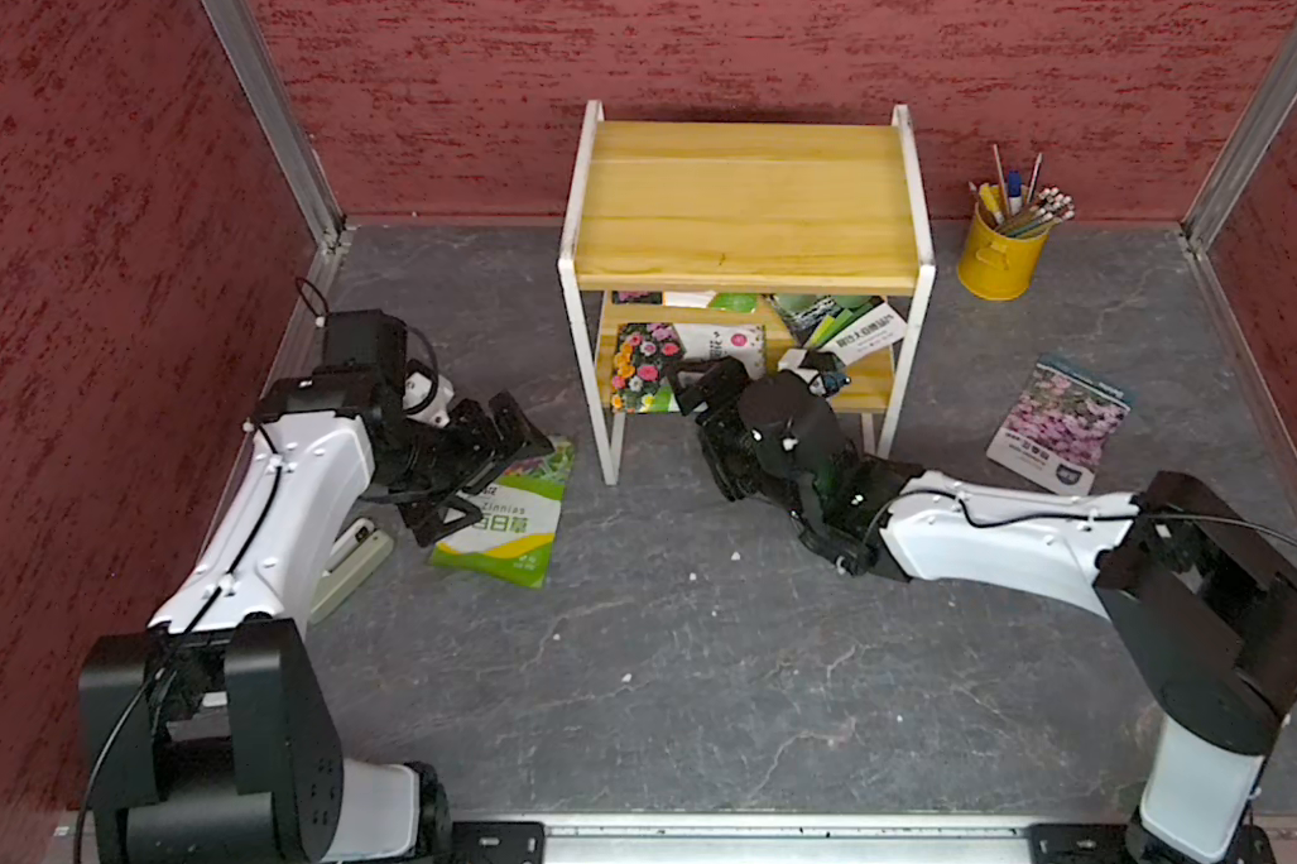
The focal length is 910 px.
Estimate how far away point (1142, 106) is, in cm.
112.9
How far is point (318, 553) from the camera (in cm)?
52.9
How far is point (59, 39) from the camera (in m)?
0.772
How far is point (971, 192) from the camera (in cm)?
108.9
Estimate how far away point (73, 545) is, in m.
0.789
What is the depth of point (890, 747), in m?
0.824
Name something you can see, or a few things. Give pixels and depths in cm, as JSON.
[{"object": "yellow pen cup", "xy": [1003, 254], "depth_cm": 108.8}]
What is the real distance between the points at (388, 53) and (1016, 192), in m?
0.764
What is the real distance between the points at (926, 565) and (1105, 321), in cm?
62.4
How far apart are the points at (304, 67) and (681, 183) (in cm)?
57.0
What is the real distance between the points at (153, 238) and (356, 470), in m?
0.477
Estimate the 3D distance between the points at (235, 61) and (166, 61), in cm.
12.0
